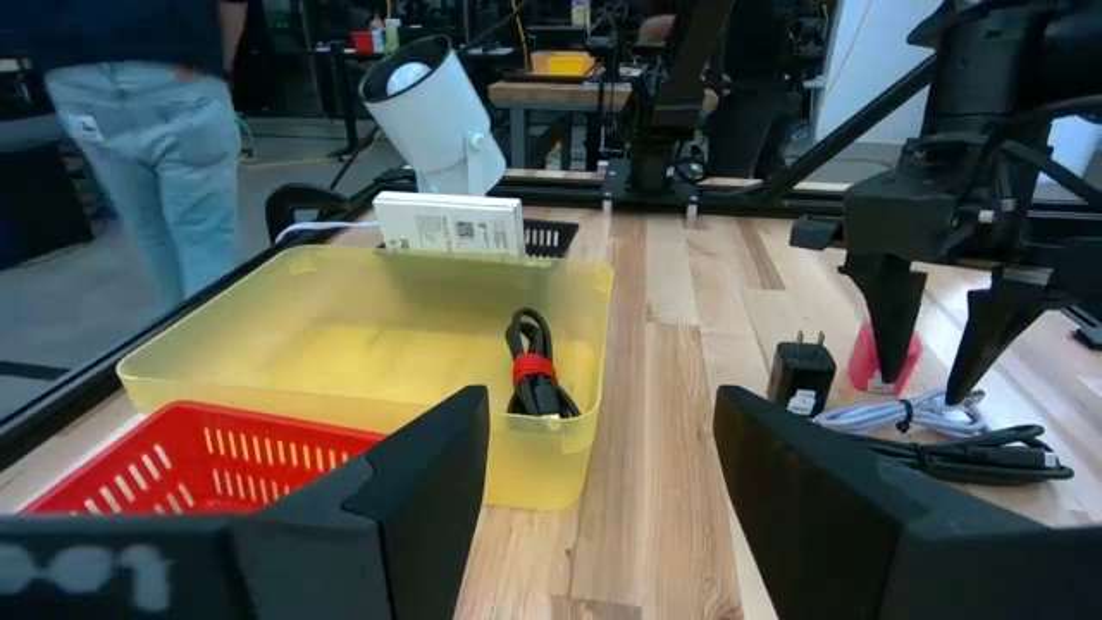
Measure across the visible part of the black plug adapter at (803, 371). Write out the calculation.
Physical size: about 3.7 cm
Edge pixels: (773, 363), (832, 380)
Size in the image = sqrt((832 - 773)^2 + (380 - 363)^2) = 61 px
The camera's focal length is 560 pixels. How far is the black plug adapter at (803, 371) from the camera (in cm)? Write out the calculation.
Distance = focal length * physical size / size in the image = 560 * 3.7 / 61 = 34.0 cm
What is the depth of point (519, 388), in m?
0.35
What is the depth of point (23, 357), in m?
2.16
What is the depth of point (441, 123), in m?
0.57
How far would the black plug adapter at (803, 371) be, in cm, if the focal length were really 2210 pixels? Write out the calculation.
Distance = focal length * physical size / size in the image = 2210 * 3.7 / 61 = 134.0 cm
